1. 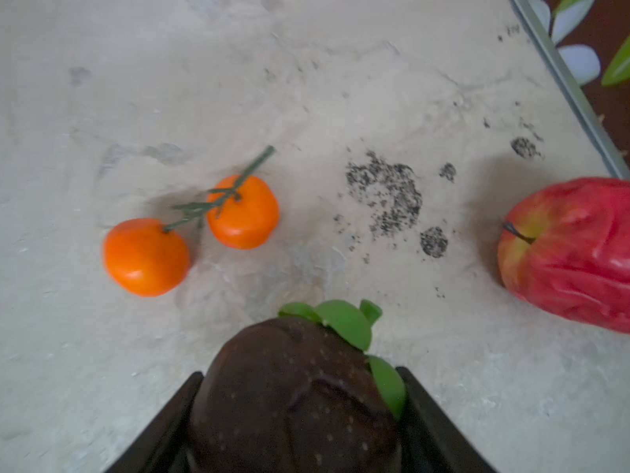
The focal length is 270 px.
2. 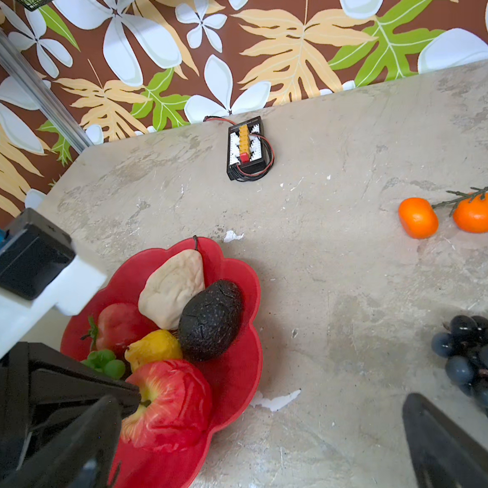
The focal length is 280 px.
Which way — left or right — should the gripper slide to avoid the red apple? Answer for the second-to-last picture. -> left
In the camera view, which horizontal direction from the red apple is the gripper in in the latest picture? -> right
